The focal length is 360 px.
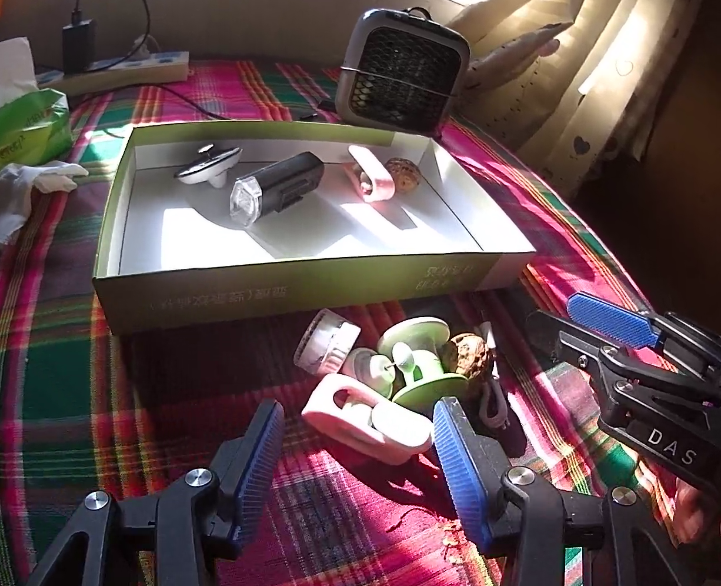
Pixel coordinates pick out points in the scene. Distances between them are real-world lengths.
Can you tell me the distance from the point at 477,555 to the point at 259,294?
0.15 m

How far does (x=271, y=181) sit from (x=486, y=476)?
0.590 ft

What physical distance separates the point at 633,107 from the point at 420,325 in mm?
998

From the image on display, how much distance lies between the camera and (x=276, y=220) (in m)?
0.21

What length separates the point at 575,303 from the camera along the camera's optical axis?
18.5 centimetres

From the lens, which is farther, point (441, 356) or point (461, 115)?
point (461, 115)

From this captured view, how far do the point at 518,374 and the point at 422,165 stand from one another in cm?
20.1

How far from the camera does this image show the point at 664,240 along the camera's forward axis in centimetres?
71.2

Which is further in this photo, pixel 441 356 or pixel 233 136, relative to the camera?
pixel 233 136

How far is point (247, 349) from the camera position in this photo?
15.4cm

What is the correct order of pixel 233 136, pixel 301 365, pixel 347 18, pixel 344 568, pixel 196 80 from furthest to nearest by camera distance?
1. pixel 347 18
2. pixel 196 80
3. pixel 233 136
4. pixel 301 365
5. pixel 344 568

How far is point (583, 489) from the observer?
148 mm

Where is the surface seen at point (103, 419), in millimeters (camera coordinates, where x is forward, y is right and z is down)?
(111, -103, 49)

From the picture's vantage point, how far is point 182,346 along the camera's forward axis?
0.14 meters

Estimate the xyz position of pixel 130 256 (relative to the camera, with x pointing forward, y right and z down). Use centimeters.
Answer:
(16.3, -12.1, -2.1)

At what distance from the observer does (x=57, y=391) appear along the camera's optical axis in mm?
110

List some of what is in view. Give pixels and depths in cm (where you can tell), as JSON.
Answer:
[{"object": "grey mesh-fronted fan", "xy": [401, 69]}, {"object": "plaid cloth", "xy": [35, 385]}, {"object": "pink looped clip", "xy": [370, 175], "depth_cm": 24.3}, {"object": "small clear jar", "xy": [326, 343]}, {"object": "shallow cardboard box", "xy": [299, 290], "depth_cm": 15.7}, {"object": "pale green spool", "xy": [417, 361], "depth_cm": 14.6}]

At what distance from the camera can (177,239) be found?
0.18 meters
